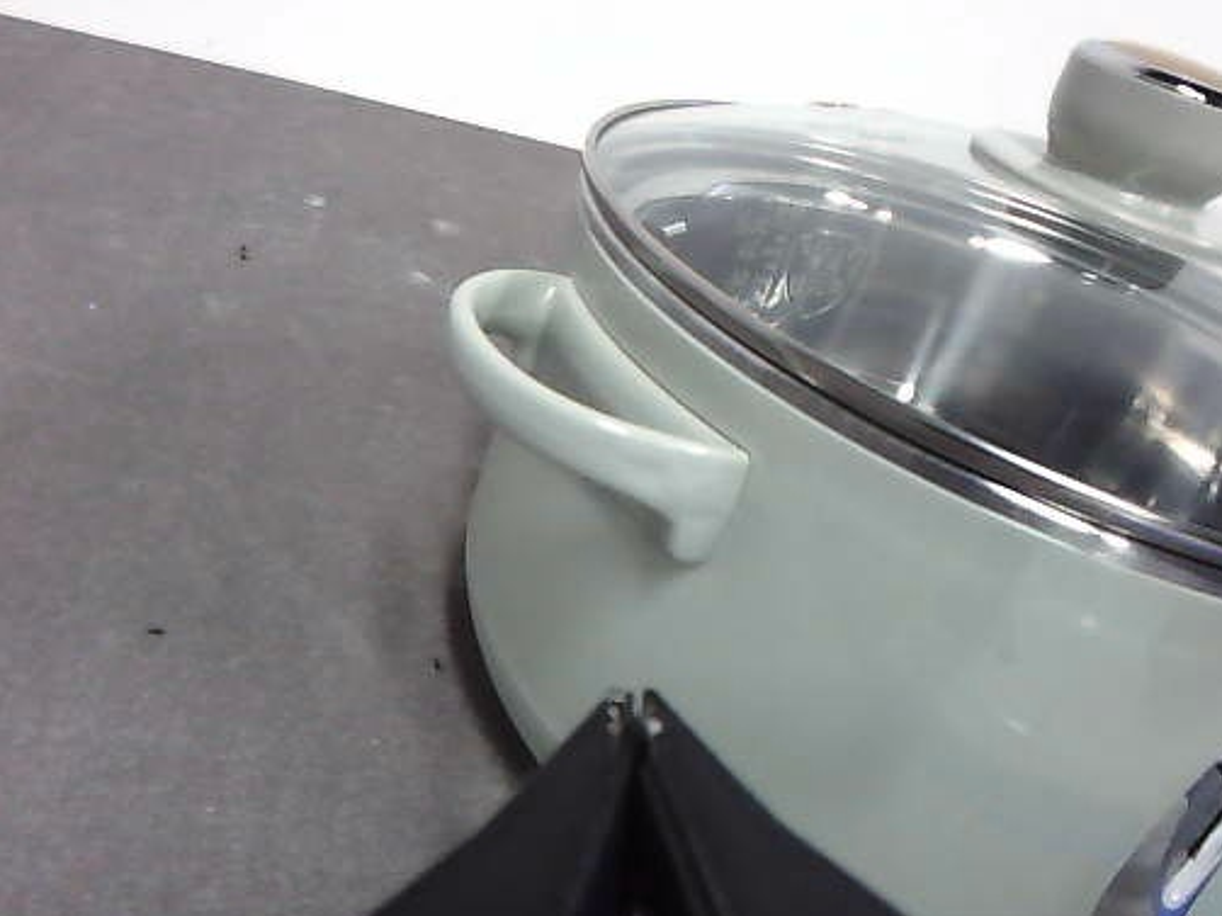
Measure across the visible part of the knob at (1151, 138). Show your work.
True size ≈ 3.1 cm
Opposite edges: (1130, 190), (1183, 60)
Apparent size = √((1183 - 1130)² + (190 - 60)²) = 140 px
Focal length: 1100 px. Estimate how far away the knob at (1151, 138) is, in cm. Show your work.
Depth = focal length · true size / apparent size = 1100 · 3.1 / 140 = 24.4 cm
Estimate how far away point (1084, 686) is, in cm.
18.6
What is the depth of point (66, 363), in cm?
37.5
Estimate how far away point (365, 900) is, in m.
0.24
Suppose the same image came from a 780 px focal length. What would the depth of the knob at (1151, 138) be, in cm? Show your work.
Depth = focal length · true size / apparent size = 780 · 3.1 / 140 = 17.3 cm
